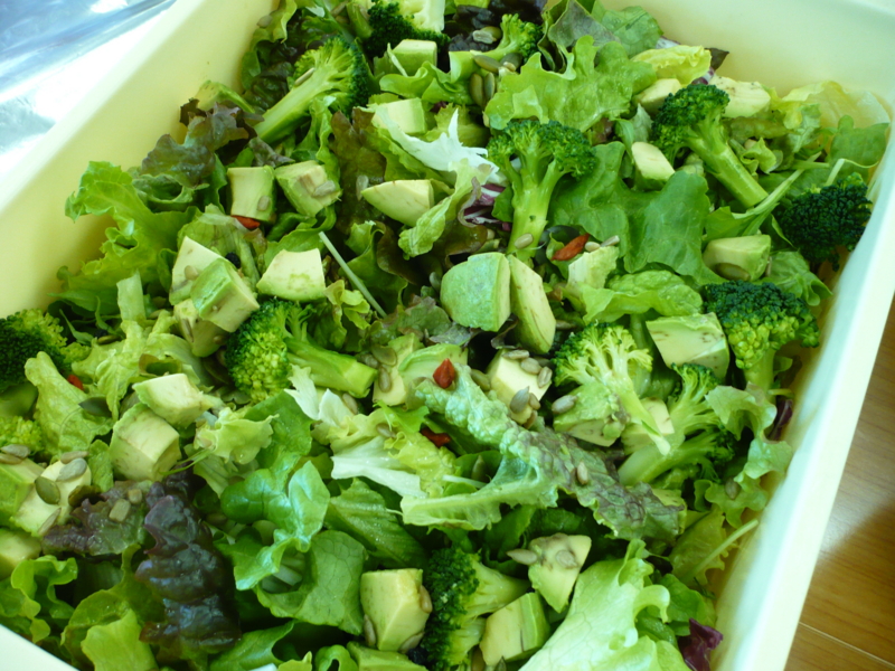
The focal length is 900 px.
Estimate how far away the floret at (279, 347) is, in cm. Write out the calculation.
Endpoints: (228, 369), (375, 370)
Physical size ≈ 6.0 cm
Size in the image = √((375 − 228)² + (370 − 369)²) = 147 px
Depth = focal length × physical size / size in the image = 900 × 6.0 / 147 = 36.7 cm
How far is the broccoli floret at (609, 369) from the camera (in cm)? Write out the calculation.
Endpoints: (555, 370), (670, 447)
Physical size ≈ 5.6 cm
Size in the image = √((670 − 555)² + (447 − 370)²) = 138 px
Depth = focal length × physical size / size in the image = 900 × 5.6 / 138 = 36.5 cm
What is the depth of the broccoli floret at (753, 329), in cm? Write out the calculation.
Endpoints: (711, 284), (767, 390)
Physical size ≈ 4.8 cm
Size in the image = √((767 − 711)² + (390 − 284)²) = 120 px
Depth = focal length × physical size / size in the image = 900 × 4.8 / 120 = 36.0 cm
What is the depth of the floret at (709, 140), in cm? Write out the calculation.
Endpoints: (696, 84), (746, 207)
Physical size ≈ 6.2 cm
Size in the image = √((746 − 696)² + (207 − 84)²) = 133 px
Depth = focal length × physical size / size in the image = 900 × 6.2 / 133 = 42.0 cm
